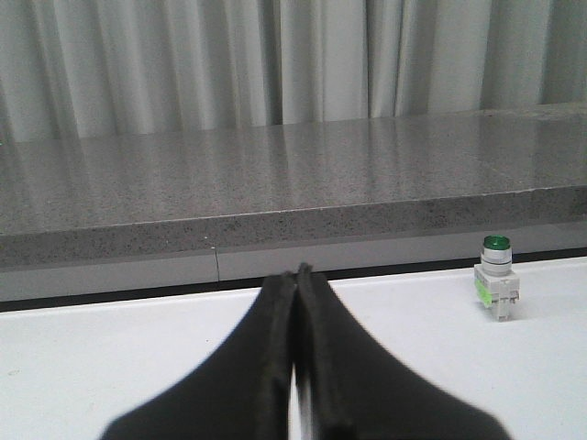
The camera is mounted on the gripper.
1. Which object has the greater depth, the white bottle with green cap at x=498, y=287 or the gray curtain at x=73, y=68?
gray curtain
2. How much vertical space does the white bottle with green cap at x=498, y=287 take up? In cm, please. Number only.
8.1
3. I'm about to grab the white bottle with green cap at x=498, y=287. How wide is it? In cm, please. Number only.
3.9
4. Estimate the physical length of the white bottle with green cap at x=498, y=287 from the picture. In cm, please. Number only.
8.4
